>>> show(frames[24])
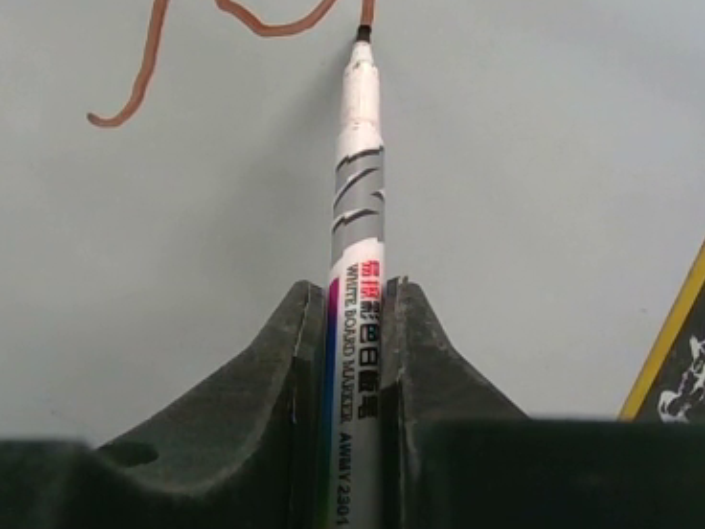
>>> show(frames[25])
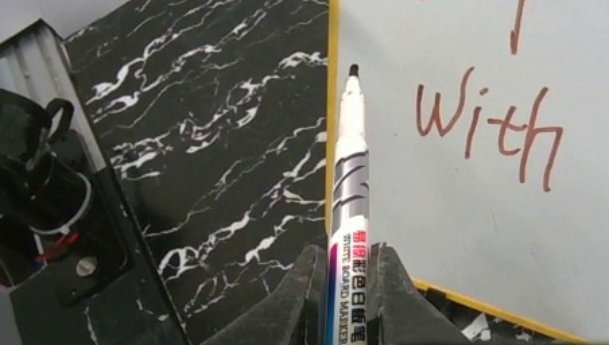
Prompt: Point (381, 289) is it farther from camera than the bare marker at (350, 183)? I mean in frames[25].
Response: No.

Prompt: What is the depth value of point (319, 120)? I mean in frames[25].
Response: Roughly 535 mm.

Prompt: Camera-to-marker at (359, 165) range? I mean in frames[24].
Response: Roughly 158 mm.

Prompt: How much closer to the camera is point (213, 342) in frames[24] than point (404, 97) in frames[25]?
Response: 86 mm.

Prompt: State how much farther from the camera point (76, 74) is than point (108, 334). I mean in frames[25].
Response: Roughly 205 mm.

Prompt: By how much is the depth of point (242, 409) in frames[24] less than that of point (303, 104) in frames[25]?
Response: 464 mm.

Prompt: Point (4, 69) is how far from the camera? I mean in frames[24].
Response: Roughly 188 mm.

